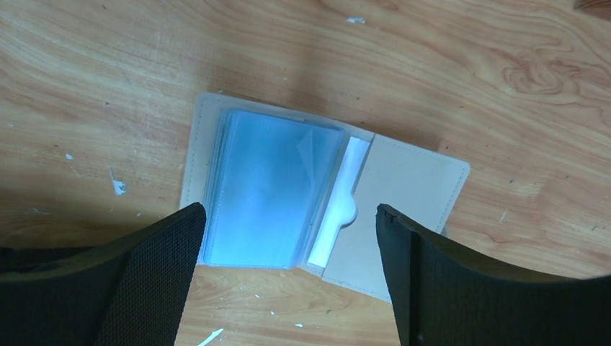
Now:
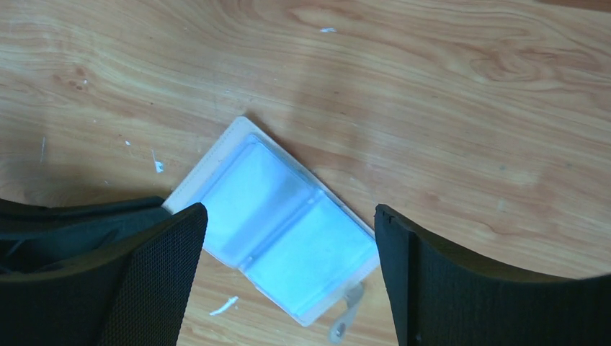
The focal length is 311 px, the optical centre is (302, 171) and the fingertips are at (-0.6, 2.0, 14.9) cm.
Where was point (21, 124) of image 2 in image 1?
out of view
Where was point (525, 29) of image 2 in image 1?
[558, 38]
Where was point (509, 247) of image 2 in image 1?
[503, 254]
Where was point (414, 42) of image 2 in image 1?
[450, 44]
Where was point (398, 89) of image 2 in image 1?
[426, 96]
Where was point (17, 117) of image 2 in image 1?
out of view
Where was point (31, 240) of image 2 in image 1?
out of view
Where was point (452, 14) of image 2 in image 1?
[493, 15]
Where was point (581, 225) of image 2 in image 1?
[565, 230]
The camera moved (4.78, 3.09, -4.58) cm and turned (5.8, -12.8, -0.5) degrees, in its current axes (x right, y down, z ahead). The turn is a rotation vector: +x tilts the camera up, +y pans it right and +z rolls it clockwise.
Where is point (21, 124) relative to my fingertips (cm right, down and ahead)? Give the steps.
In image 1: out of view, so can't triangulate
Estimated depth ≈ 23.6 cm
Right of the camera ≈ -21.6 cm
Down from the camera ≈ -3.6 cm
Offset = (right, down, depth) − fingertips = (-21.6, -3.6, 23.6) − (-0.6, 2.0, 14.9) = (-21.0, -5.6, 8.7) cm
Between the fingers? no
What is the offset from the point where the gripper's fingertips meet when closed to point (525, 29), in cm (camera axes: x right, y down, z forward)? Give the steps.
In image 1: (558, 38)
Lens distortion: small
Corrected for the turn = (558, 38) rotated by (-5.8, 12.8, 0.5) degrees = (689, 49)
Disparity in x = 689 − 525 = 164 px
Pixels from centre = 689 − 302 = 387 px
Depth = (focal length × move right − pixels from centre × move ahead) / disparity = (311 × 4.78 − 387 × (-4.58)) / 164 = (1486.58 − (-1772.46)) / 164 = 3259.04 / 164 = 19.9 cm
Right of the camera ≈ 14.5 cm
Down from the camera ≈ -9.2 cm
Offset = (right, down, depth) − fingertips = (14.5, -9.2, 19.9) − (-0.6, 2.0, 14.9) = (15.1, -11.2, 5.0) cm
Between the fingers? no
